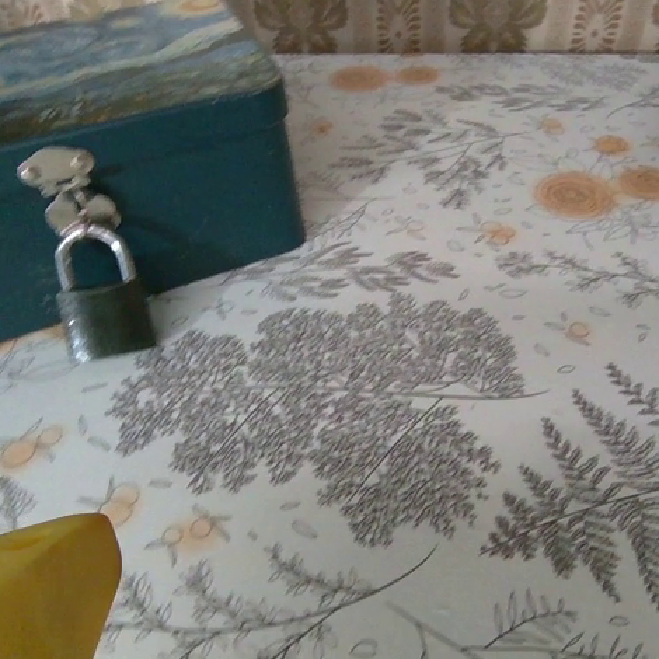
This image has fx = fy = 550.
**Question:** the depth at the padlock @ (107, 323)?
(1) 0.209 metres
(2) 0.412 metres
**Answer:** 1

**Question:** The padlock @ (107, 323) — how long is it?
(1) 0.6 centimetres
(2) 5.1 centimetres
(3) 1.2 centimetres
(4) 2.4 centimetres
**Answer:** 2

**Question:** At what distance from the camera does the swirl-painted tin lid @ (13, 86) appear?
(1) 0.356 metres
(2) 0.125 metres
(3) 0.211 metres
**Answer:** 3

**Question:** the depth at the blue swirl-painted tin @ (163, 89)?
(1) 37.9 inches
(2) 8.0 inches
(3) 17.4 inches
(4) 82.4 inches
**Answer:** 2

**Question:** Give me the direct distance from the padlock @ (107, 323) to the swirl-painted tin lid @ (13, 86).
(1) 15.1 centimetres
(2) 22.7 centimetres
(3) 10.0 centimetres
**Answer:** 3

